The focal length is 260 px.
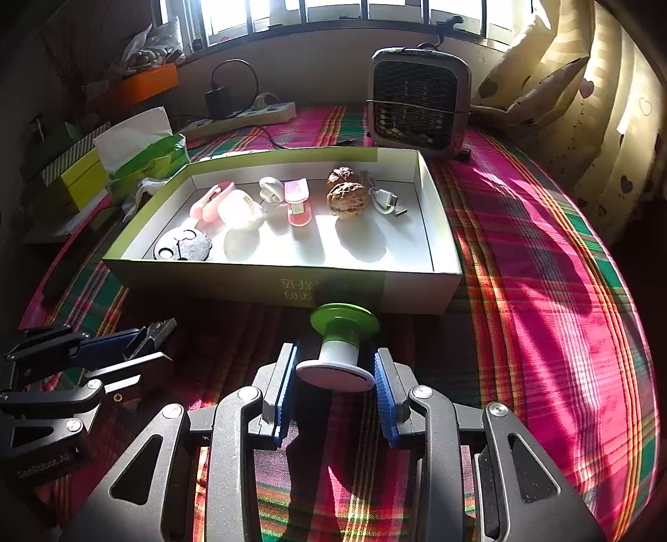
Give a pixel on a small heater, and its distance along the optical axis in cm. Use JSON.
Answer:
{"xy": [418, 107], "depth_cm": 21.7}

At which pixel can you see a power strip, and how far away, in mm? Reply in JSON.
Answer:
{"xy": [246, 119], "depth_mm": 393}

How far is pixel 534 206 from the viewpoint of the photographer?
20.3cm

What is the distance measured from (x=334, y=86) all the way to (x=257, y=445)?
638 millimetres

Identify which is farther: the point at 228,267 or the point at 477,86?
the point at 477,86

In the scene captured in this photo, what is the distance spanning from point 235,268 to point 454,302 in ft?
0.409

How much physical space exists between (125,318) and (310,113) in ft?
1.542

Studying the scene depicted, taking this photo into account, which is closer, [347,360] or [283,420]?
[283,420]

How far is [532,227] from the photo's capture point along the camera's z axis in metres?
0.182

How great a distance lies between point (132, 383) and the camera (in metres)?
0.086

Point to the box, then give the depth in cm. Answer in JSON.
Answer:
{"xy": [249, 288], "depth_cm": 13.4}

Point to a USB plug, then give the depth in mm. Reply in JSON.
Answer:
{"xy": [388, 199], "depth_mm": 182}

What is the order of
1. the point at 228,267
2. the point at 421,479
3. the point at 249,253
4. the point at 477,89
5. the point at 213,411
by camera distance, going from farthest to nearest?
the point at 477,89 > the point at 249,253 > the point at 228,267 > the point at 213,411 > the point at 421,479

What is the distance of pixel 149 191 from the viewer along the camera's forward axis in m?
0.236

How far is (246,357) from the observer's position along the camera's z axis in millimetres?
129

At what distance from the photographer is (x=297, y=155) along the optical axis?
0.706 feet

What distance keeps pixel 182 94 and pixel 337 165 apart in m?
0.634

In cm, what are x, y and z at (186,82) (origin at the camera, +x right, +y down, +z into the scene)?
(-39.0, -53.1, 45.3)

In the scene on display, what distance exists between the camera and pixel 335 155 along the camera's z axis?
212mm

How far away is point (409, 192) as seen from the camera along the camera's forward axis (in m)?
0.211

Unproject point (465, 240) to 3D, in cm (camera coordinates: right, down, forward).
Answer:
(10.1, -3.0, 17.3)

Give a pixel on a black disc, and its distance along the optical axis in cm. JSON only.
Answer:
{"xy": [183, 246], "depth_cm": 16.2}
